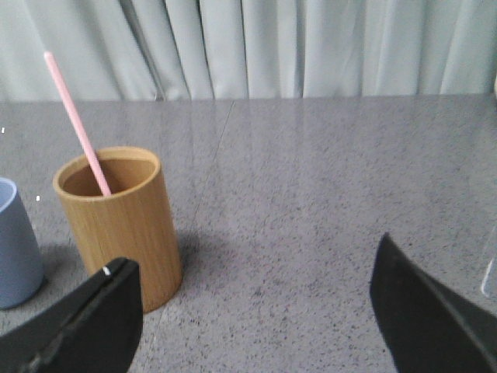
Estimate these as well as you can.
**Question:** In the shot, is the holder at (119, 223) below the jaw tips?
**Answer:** No.

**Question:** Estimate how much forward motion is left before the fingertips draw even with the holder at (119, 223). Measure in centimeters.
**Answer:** To be level with the holder, the gripper must still advance 15.8 centimetres.

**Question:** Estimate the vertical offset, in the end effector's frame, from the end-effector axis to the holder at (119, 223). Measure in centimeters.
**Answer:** The up/down move of the end effector in its own frame that lines it up with the holder at (119, 223) is 6.2 centimetres down.

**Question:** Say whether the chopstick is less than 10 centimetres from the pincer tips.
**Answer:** No.

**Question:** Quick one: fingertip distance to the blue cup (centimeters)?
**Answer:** The straight-line distance between the gripper tips and the blue cup is 29.6 centimetres.

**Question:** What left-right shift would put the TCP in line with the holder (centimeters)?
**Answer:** Seen from the wrist camera, the holder is offset from the fingertips by 9.8 centimetres to the left.

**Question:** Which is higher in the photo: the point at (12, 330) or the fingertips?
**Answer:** The fingertips are higher in the photo.

